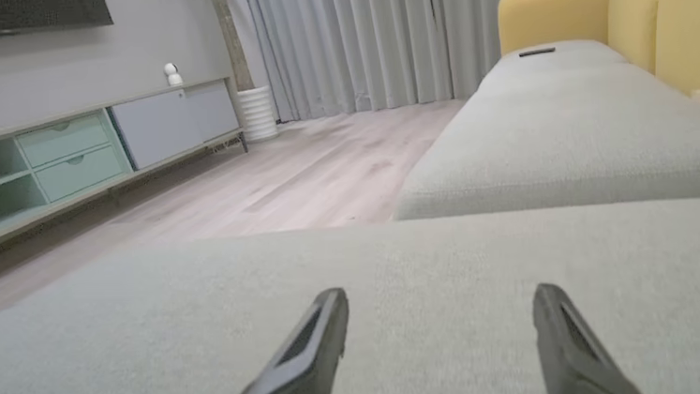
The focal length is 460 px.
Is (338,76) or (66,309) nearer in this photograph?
(66,309)

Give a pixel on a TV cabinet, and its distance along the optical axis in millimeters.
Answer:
(22, 172), 2074 millimeters

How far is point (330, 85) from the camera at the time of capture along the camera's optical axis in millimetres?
4223

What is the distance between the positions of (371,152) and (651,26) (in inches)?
57.78

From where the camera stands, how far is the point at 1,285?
72.59 inches

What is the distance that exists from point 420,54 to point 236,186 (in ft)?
6.789

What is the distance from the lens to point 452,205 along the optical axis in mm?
679

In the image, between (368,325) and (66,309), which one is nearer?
(368,325)

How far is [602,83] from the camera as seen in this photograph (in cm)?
104.9

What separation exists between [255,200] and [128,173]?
73.8 centimetres

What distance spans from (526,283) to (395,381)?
118 mm

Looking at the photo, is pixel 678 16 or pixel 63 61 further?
pixel 63 61

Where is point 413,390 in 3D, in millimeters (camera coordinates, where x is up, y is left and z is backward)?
(-104, -33, -236)

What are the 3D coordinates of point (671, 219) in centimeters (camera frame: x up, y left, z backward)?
(-1.6, -26.6, -34.5)

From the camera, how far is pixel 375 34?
392.6cm

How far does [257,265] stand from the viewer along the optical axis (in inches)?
18.13

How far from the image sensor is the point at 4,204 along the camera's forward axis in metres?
2.060

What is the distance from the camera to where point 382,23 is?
12.708ft
